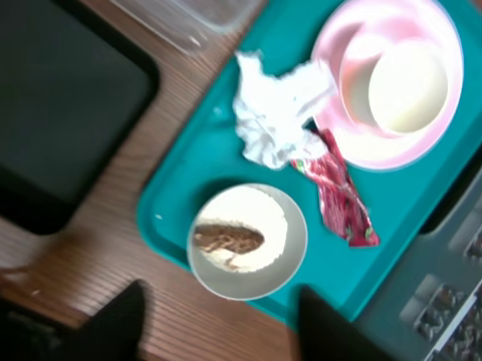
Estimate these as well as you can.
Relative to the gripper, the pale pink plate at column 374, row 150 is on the right.
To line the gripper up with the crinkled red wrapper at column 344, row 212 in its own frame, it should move 136 millimetres right and 116 millimetres down.
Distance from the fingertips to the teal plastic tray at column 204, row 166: 251 millimetres.
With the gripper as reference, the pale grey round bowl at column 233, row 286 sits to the right.
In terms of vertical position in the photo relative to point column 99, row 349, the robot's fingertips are further up.
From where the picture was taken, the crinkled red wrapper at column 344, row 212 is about 359 millimetres away.
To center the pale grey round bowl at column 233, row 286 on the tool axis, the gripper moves 12 millimetres right and 174 millimetres down.
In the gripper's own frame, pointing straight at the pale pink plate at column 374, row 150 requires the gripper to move down.
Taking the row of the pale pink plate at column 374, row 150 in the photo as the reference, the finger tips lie below it.
